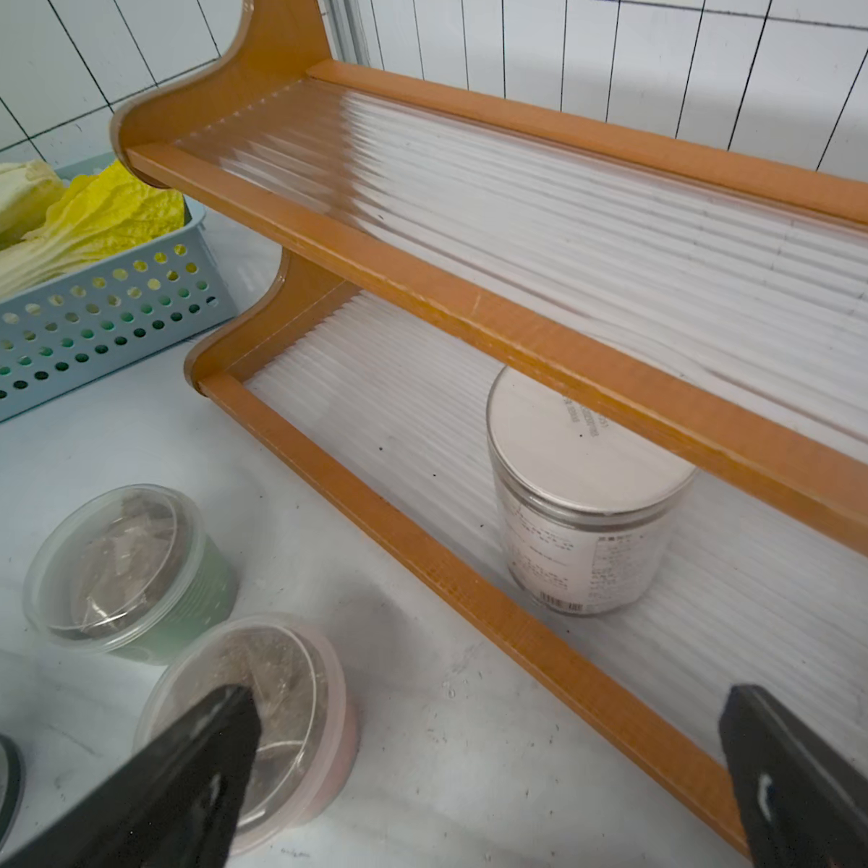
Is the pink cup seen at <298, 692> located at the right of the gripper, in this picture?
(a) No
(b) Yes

a

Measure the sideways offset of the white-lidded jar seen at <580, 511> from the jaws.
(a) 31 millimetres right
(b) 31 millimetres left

a

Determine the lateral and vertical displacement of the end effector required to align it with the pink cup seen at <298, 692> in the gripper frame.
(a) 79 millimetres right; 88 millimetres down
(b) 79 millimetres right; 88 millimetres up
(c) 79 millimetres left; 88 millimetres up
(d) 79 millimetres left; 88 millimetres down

d

